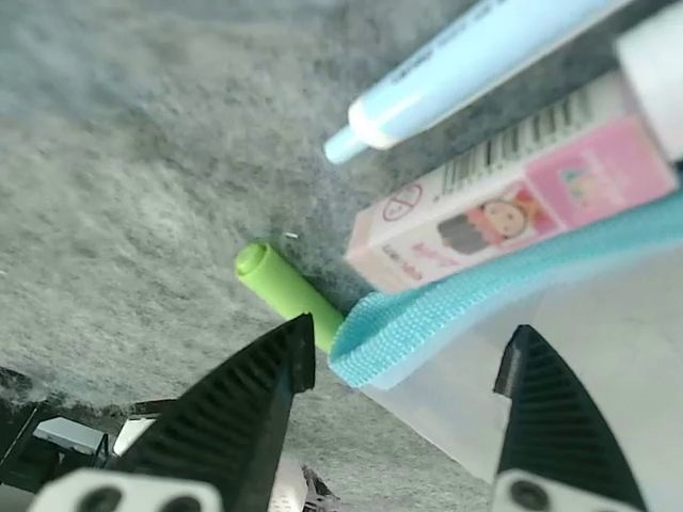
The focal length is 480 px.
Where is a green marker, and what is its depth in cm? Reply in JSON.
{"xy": [280, 286], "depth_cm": 12.0}
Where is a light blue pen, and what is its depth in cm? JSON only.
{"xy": [470, 59], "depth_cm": 7.4}
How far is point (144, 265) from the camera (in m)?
0.140
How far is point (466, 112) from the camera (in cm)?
8.4
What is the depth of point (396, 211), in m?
0.094
